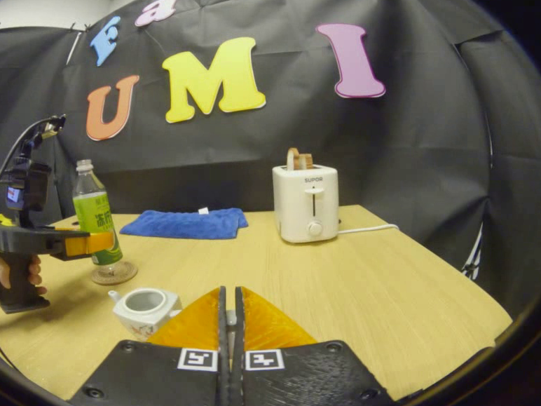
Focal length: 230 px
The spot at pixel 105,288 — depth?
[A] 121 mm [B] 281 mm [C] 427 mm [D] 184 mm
[B] 281 mm
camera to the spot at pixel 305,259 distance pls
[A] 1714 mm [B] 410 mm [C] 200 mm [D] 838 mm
[B] 410 mm
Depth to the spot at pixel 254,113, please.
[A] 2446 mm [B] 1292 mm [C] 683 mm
[C] 683 mm
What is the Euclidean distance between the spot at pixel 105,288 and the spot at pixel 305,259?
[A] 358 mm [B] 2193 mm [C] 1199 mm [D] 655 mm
[A] 358 mm
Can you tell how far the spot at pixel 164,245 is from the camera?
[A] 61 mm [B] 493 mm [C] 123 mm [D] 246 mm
[B] 493 mm
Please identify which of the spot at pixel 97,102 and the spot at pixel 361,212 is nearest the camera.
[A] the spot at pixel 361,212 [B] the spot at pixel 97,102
[A] the spot at pixel 361,212
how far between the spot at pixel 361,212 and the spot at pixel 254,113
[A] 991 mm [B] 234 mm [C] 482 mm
[C] 482 mm
